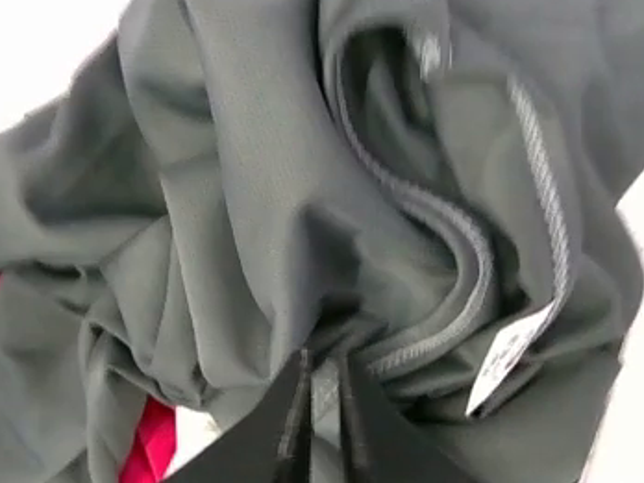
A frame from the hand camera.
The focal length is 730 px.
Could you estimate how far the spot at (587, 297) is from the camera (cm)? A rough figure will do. 21 centimetres
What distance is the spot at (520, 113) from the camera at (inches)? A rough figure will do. 7 inches
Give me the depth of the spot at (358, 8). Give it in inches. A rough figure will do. 7 inches
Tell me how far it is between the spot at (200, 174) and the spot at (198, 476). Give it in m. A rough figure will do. 0.14 metres
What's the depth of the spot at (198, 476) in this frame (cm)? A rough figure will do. 8 centimetres
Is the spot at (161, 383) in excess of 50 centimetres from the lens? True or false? False
